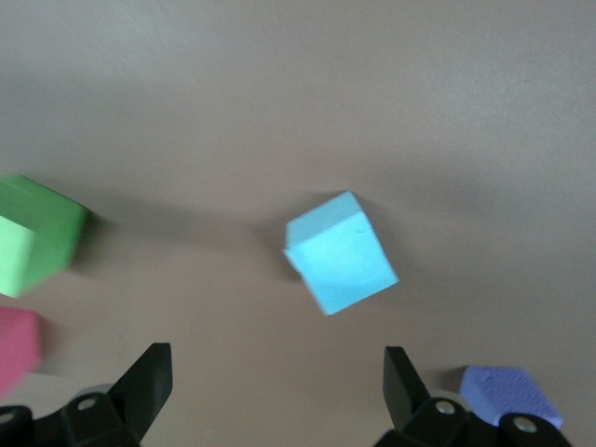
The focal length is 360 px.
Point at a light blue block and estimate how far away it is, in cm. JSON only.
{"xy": [339, 253], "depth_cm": 25.2}
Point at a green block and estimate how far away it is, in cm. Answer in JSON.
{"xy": [33, 233], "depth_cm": 24.9}
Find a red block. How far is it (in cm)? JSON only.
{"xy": [18, 348], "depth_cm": 32.1}
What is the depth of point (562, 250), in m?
0.319
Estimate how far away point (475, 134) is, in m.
0.285
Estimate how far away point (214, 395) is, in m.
0.370
